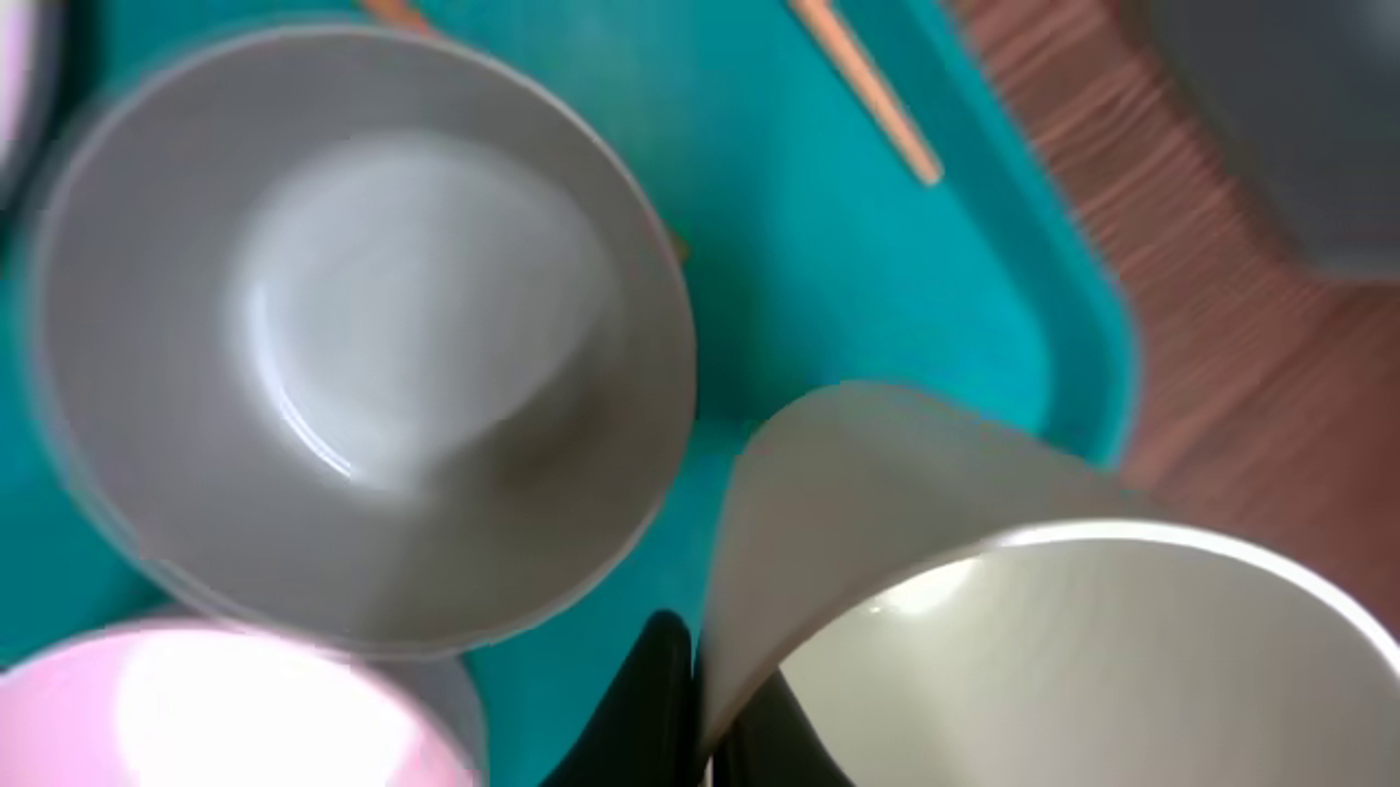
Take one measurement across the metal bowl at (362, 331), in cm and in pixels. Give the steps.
Physical span ≈ 12.2 cm
Edges: (282, 627), (441, 42)
Apparent span = √((441 - 282)² + (627 - 42)²) = 606 px
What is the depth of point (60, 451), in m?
0.180
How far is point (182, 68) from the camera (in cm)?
12.1
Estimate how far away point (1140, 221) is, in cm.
19.1
